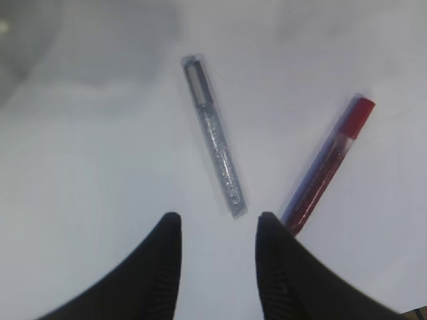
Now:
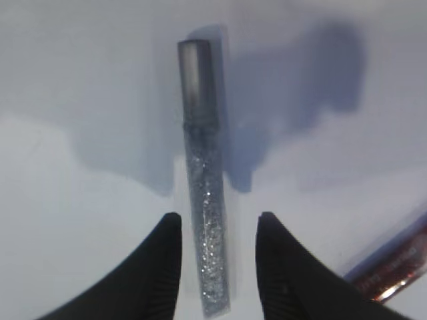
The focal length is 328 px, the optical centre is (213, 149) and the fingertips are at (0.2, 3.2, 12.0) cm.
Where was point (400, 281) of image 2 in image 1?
[334, 163]
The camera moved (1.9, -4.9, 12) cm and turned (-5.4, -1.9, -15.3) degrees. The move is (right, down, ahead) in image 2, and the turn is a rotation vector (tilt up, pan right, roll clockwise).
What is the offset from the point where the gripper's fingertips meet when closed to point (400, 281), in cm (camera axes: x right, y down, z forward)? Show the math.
In image 1: (334, 163)
Lens distortion: small
Without the rotation = (334, 163) rotated by (5.4, 1.9, 15.3) degrees = (342, 166)
Parallax in y = 166 - 281 = -115 px
Pixels from centre = 166 - 149 = 17 px
Depth = (focal length × move down - pixels from centre × move ahead) / parallax = (328 × (-4.9) - 17 × 12) / (-115) = (-1607.2 - 204) / (-115) = -1811.2 / (-115) = 15.7 cm
Right of the camera = (x - centre x) × depth / focal length = (400 - 213) × 15.7 / 328 = 9.0 cm
Down from the camera = (y - centre y) × depth / focal length = (281 - 149) × 15.7 / 328 = 6.3 cm
Offset = (right, down, depth) - fingertips = (9.0, 6.3, 15.7) - (0.2, 3.2, 12.0) = (8.8, 3.1, 3.7) cm
Between the fingers? no
